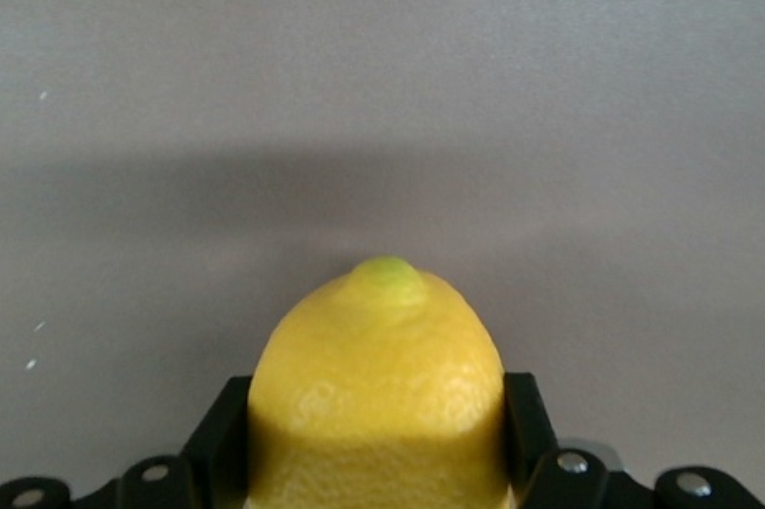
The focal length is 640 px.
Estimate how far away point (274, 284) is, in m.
0.228
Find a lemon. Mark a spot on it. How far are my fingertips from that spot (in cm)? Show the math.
Where the fingertips would meet: at (380, 402), depth ~ 16.4 cm
Lemon: at (376, 406), depth ~ 12.4 cm
Ahead = object depth - fingertip depth = 12.4 - 16.4 = -4.0 cm
Right of the fingertips ~ 0.2 cm
Down from the fingertips ~ -1.4 cm
Distance = sqrt(ahead**2 + right**2 + down**2) = sqrt((-4.0)**2 + 0.2**2 + (-1.4)**2) = 4.2 cm
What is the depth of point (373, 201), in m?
0.224
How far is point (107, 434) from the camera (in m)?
0.235
